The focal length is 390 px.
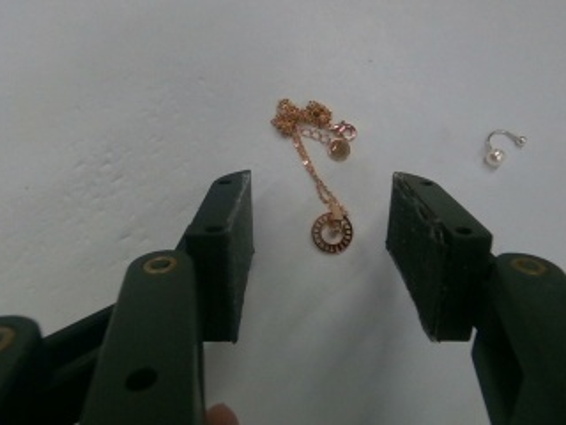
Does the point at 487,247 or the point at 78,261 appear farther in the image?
the point at 78,261

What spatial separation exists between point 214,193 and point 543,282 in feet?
0.223

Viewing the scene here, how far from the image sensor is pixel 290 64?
128mm

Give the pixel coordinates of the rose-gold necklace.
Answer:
[340,149]

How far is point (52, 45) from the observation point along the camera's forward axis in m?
0.126

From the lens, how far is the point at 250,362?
0.109m

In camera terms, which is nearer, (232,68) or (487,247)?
(487,247)

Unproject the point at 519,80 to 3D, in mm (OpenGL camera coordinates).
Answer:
(82, 46, -130)

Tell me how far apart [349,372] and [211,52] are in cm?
10.9

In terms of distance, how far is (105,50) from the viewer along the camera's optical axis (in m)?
0.127

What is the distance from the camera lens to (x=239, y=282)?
0.275 ft

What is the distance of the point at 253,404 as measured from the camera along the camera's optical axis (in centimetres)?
10.7

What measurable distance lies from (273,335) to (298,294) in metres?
0.014

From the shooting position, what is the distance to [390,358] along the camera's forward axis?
0.110 metres

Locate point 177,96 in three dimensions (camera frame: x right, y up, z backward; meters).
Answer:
(-0.034, 0.037, -0.124)

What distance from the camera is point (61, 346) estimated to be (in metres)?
0.064

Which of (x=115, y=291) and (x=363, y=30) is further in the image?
(x=363, y=30)
